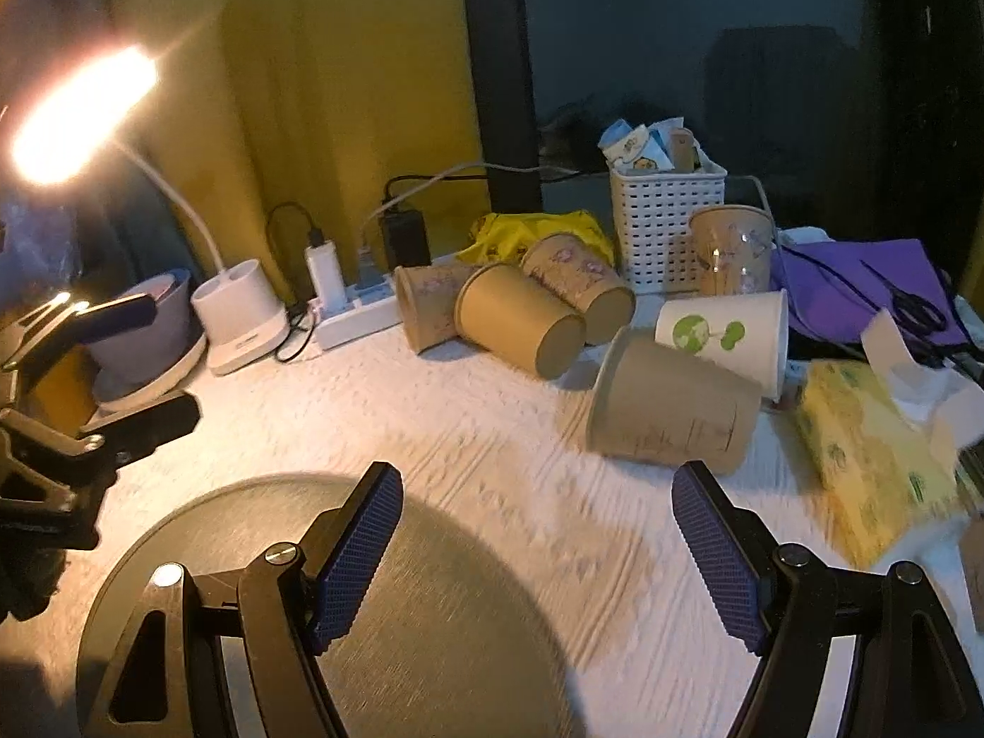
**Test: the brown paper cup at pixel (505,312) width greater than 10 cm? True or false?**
False

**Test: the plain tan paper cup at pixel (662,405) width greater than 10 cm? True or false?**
False

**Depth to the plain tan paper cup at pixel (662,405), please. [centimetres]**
20.5

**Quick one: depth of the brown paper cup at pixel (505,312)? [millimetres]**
304

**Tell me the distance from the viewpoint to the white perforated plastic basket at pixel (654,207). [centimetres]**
35.5

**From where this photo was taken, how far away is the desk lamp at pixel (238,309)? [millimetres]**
381

